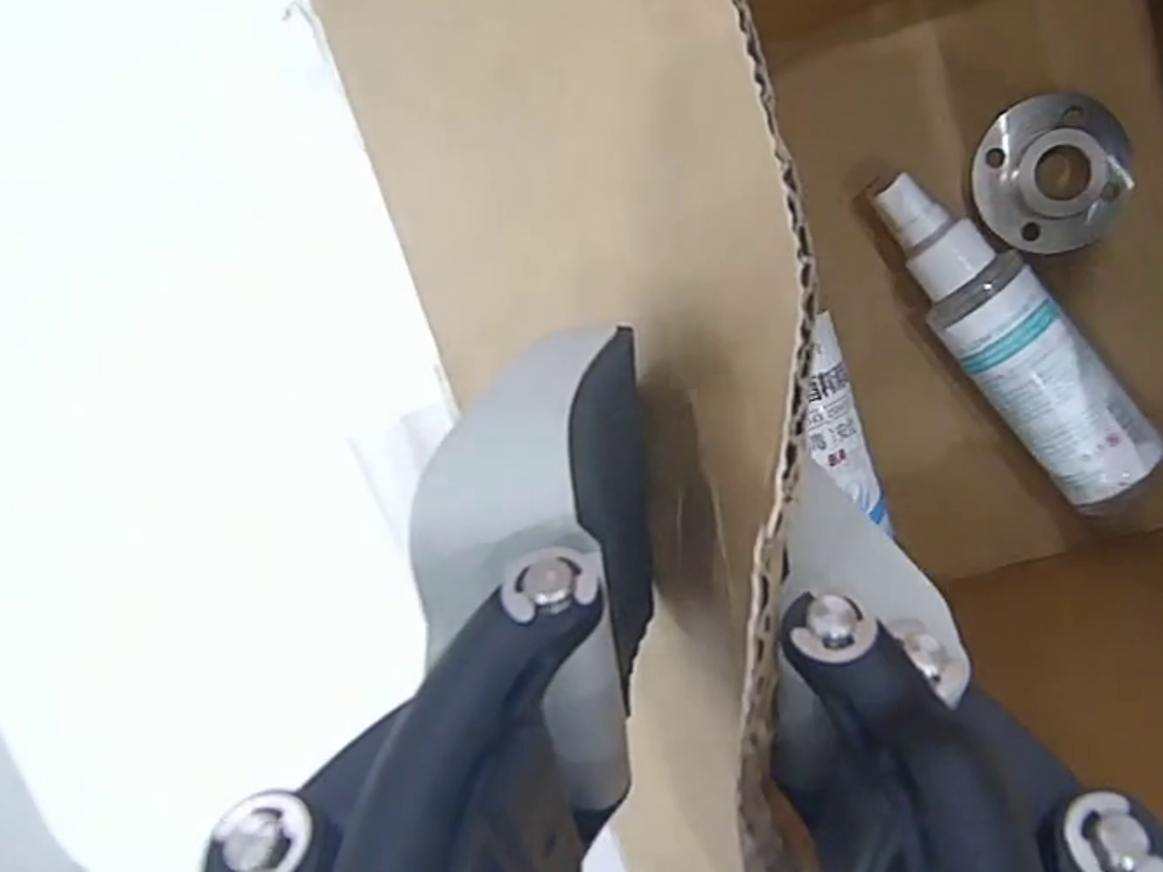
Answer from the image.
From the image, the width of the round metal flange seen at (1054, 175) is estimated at 1.9 in.
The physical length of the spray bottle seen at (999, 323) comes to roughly 5.0 in.
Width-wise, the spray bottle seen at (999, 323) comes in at 1.3 in.
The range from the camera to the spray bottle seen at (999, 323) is 10.0 in.
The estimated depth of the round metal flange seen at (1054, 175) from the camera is 10.5 in.
